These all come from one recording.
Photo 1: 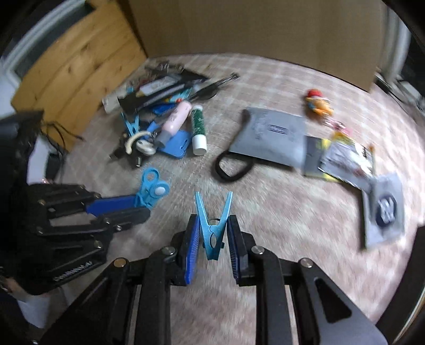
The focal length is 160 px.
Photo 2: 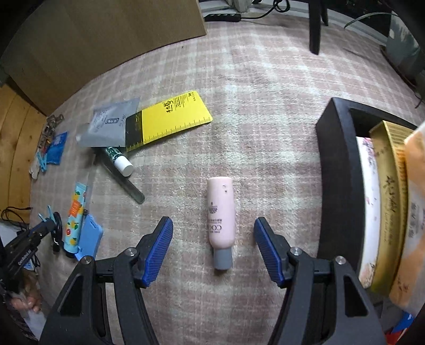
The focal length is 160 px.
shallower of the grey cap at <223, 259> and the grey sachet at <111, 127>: grey cap
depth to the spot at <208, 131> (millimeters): 153
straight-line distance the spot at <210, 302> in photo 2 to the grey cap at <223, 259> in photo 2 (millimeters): 56
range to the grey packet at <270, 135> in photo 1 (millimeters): 182
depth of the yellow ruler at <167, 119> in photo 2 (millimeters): 160
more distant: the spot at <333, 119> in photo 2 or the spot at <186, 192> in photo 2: spot at <186, 192> in photo 2
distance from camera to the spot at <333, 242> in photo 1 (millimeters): 125
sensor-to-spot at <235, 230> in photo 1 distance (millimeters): 104
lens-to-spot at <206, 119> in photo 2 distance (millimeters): 154
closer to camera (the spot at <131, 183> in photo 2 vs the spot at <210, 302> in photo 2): spot at <210, 302> in photo 2
